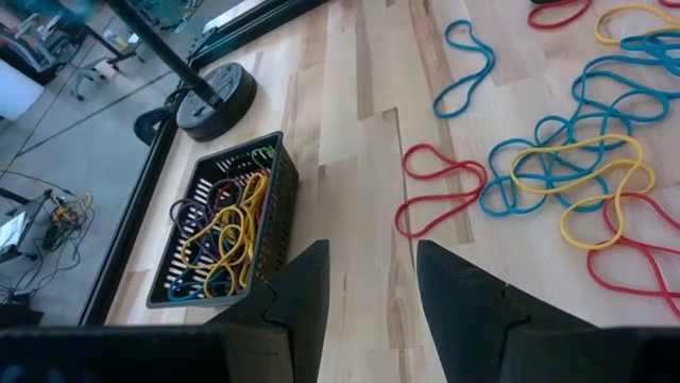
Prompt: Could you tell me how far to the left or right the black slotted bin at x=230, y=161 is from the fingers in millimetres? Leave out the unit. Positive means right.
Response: -125

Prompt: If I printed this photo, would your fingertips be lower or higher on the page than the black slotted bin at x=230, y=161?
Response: lower

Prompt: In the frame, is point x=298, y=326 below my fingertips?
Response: yes

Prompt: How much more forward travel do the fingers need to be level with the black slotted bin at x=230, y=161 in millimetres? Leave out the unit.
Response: 240

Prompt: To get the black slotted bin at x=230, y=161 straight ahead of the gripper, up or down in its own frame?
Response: down

